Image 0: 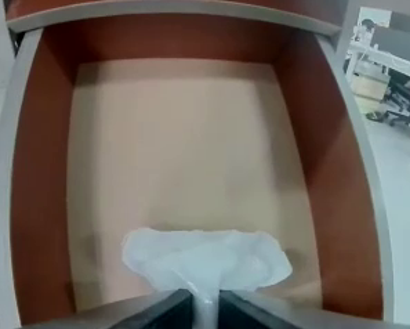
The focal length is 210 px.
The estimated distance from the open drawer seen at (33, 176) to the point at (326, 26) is 7.7 inches.
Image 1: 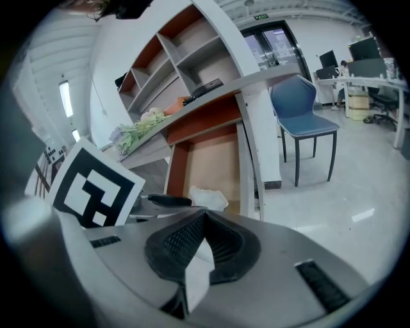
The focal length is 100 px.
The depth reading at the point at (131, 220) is 2.3 inches.
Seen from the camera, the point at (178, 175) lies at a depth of 10.2 inches.
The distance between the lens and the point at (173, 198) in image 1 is 6.6 inches.
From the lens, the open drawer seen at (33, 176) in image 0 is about 3.3 inches away.
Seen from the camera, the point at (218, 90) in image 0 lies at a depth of 6.4 inches.
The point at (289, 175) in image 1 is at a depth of 27.6 inches.
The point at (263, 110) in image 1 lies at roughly 17.1 inches from the camera.
